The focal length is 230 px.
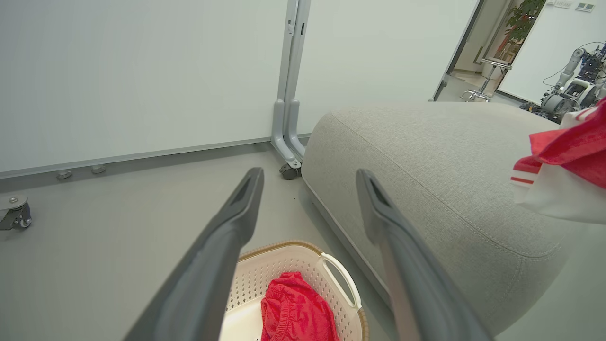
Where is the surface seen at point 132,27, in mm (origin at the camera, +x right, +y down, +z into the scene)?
(-414, -332, 541)

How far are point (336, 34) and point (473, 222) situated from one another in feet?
2.46

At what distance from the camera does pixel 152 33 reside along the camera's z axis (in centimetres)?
56.8

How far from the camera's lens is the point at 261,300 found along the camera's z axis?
492mm

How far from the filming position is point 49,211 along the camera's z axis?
0.58m

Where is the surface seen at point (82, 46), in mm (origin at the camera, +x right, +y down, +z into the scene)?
(-515, -274, 510)

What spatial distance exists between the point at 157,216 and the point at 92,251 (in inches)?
6.19

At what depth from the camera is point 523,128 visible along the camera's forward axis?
66.0 centimetres

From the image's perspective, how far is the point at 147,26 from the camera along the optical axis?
55.5 centimetres

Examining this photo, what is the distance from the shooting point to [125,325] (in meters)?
0.42

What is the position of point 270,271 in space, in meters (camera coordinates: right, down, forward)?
(-0.069, 0.226, 0.482)

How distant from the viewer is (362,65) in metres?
0.97

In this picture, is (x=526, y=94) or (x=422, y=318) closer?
(x=422, y=318)

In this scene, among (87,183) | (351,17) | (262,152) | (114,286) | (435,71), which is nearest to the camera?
(114,286)

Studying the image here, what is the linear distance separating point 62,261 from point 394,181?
738 mm

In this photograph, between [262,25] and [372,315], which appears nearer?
[372,315]

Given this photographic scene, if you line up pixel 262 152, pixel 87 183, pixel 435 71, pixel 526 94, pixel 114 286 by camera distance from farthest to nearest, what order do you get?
pixel 526 94 > pixel 435 71 > pixel 262 152 > pixel 87 183 > pixel 114 286

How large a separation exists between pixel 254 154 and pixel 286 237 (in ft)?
1.38

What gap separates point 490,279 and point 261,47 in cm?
78.1

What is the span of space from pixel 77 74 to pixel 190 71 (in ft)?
0.86

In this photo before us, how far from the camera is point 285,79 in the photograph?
83.3 cm

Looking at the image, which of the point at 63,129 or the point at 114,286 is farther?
the point at 63,129

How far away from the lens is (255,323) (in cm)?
46.3
